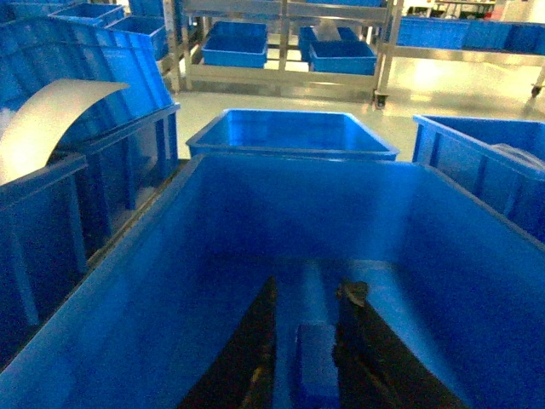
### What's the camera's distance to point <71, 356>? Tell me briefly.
From where the picture was taken, point <71, 356> is about 16.0 cm away.

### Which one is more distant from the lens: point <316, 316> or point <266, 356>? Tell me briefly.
Measured from the camera, the farther of point <316, 316> and point <266, 356> is point <316, 316>.

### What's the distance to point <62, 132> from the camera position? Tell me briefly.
In this image, the depth of point <62, 132> is roughly 38.5 cm.

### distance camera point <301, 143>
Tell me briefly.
Measured from the camera, point <301, 143> is 89.1 cm away.

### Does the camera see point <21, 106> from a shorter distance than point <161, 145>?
Yes

